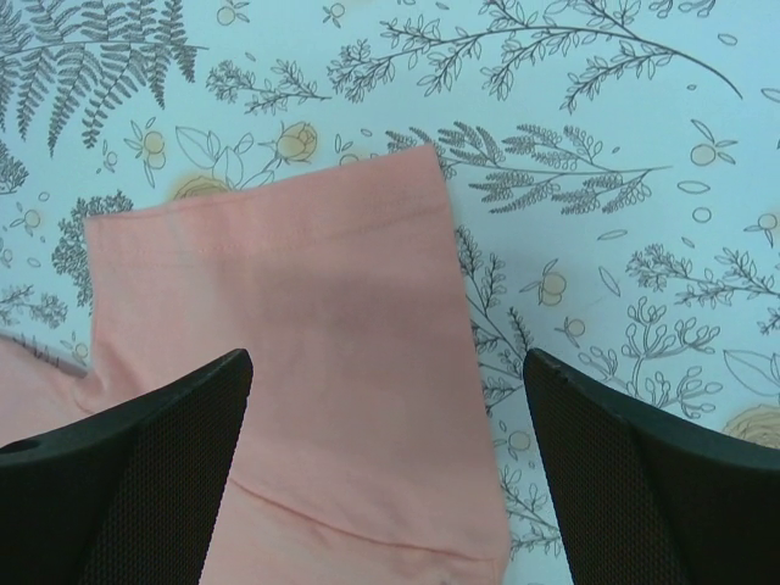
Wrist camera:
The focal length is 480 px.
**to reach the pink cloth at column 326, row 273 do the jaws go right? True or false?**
False.

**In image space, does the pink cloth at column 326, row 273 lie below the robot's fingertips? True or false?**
False.

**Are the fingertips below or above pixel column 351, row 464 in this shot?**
Above.

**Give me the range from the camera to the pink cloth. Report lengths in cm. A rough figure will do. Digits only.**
22

